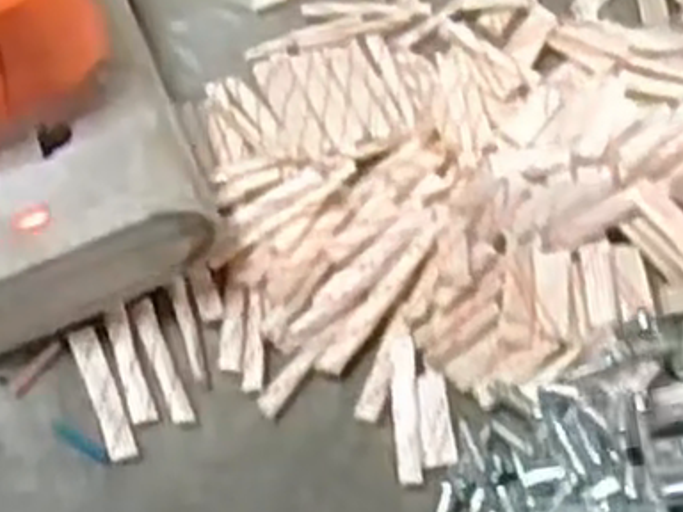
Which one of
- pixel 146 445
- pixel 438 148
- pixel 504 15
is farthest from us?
pixel 504 15

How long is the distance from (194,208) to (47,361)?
46mm

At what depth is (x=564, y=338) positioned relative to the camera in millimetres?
269

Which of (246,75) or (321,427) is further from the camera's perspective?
(246,75)

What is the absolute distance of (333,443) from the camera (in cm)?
26.2

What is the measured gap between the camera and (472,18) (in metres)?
0.32

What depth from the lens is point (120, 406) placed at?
261mm

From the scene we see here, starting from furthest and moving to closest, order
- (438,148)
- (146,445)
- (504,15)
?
1. (504,15)
2. (438,148)
3. (146,445)

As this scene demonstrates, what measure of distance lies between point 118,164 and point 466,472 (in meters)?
0.09

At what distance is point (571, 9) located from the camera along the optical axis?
0.32 metres

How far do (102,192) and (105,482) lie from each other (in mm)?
56

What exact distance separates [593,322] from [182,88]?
109 millimetres

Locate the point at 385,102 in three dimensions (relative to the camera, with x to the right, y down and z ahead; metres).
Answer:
(0.010, -0.036, 0.300)

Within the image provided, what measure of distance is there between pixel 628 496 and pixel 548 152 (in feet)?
0.27

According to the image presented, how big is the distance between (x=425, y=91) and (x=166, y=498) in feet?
0.36

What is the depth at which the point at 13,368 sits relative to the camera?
0.873ft

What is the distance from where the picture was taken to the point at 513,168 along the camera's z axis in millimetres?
290

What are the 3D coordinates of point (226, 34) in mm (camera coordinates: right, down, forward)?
(-27, -53, 310)

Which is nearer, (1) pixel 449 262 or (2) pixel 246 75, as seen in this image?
(1) pixel 449 262

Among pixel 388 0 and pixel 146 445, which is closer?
pixel 146 445

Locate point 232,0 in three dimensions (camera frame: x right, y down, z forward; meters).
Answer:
(-0.027, -0.063, 0.317)

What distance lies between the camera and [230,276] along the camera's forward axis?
0.28 metres

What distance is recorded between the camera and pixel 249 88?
30.2 cm
